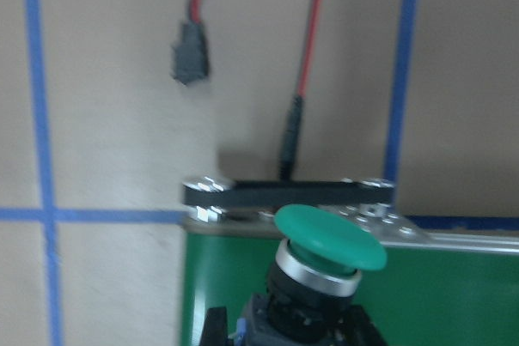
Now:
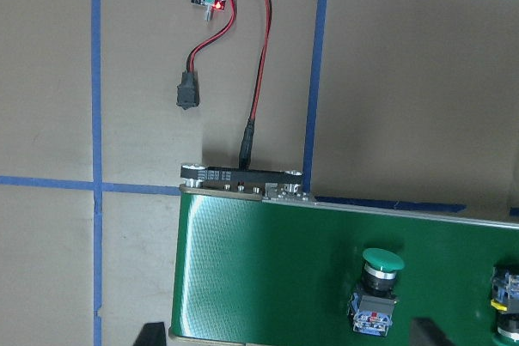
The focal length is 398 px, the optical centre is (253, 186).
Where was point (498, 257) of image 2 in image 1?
out of view
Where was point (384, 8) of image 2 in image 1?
out of view
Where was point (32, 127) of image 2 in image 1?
out of view
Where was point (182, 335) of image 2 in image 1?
out of view
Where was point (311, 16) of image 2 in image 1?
out of view
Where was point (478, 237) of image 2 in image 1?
out of view
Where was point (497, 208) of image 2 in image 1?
out of view
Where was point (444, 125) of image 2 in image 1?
out of view
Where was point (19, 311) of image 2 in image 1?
out of view
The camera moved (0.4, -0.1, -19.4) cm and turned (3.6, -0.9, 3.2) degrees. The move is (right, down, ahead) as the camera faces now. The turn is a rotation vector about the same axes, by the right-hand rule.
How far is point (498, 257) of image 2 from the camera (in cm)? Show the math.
Match in image 1: out of view, so can't triangulate
Estimated depth ≈ 39.1 cm
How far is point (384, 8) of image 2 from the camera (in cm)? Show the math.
Match in image 1: out of view, so can't triangulate
Estimated depth ≈ 42.6 cm
